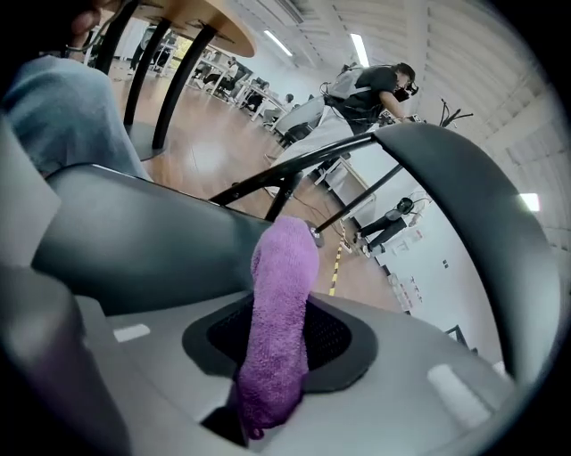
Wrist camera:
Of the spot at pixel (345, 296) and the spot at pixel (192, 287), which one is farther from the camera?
spot at pixel (345, 296)

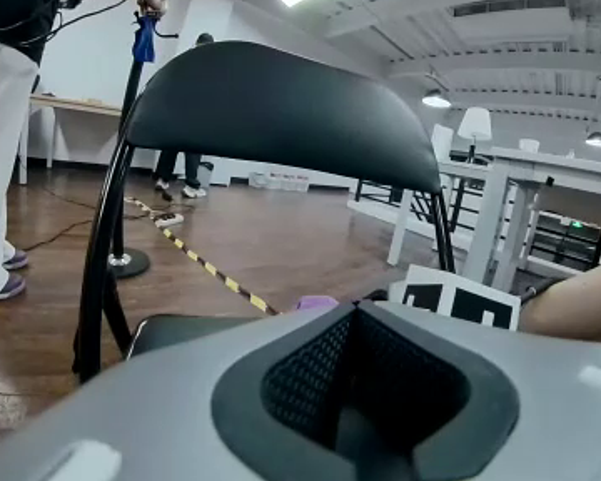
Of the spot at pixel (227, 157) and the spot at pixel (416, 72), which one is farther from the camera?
spot at pixel (416, 72)

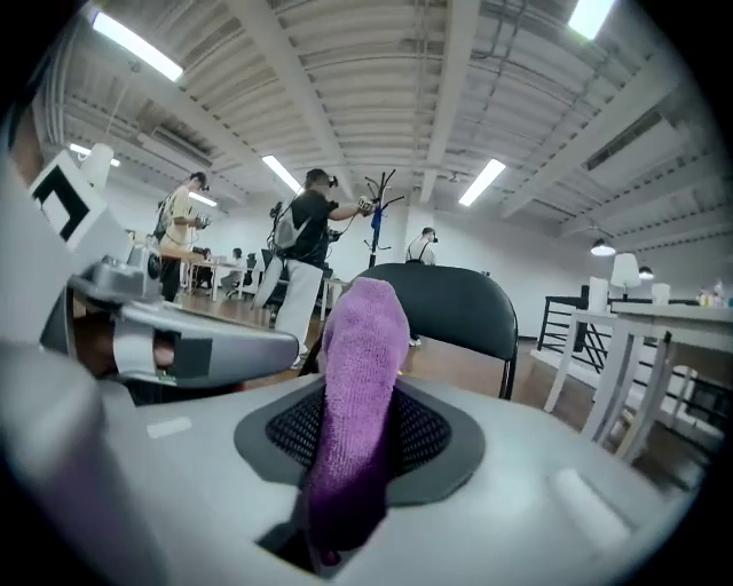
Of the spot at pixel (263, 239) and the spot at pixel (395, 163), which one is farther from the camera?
spot at pixel (263, 239)

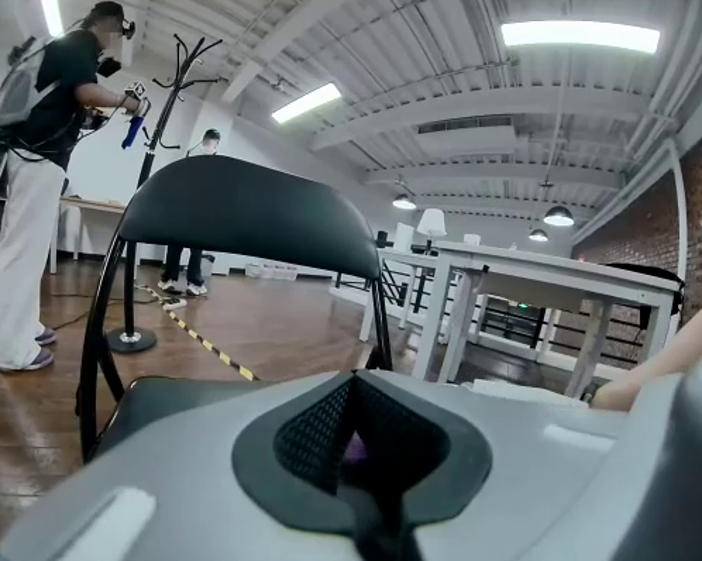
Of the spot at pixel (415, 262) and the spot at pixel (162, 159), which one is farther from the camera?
spot at pixel (162, 159)

